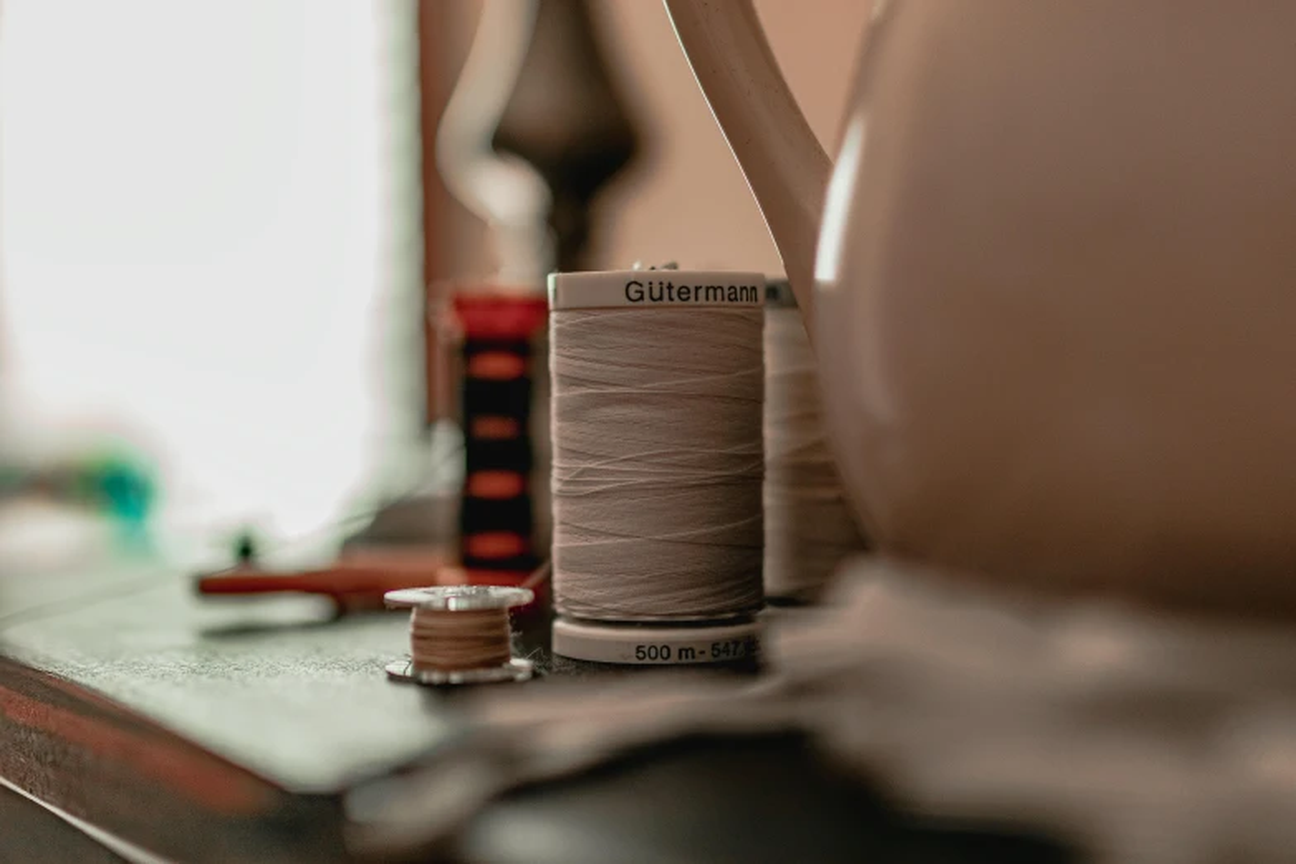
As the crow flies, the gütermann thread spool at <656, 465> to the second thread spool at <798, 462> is 0.05 meters.
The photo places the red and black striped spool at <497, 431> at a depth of 0.41 meters.
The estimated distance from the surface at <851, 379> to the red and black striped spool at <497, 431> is 0.16 meters.
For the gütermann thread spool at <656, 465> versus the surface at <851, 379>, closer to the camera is the surface at <851, 379>.
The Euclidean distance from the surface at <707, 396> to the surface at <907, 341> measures 0.07 meters.
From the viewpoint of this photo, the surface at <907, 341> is 0.25 meters away.
